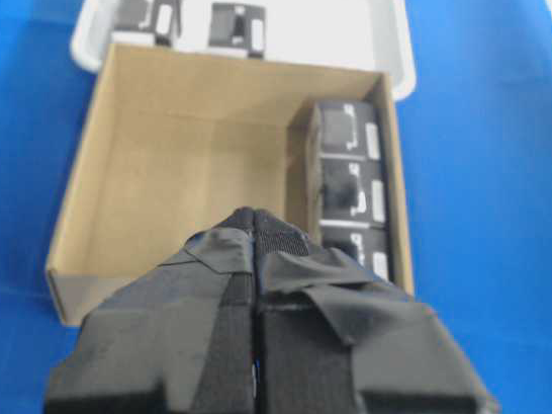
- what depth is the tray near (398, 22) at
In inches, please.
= 24.9
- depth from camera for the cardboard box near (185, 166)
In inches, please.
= 20.9
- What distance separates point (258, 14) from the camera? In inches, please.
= 25.3
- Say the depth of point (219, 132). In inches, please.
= 22.0
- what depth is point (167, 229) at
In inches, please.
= 19.3
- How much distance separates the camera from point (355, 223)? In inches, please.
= 17.7
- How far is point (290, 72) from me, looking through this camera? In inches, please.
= 20.6
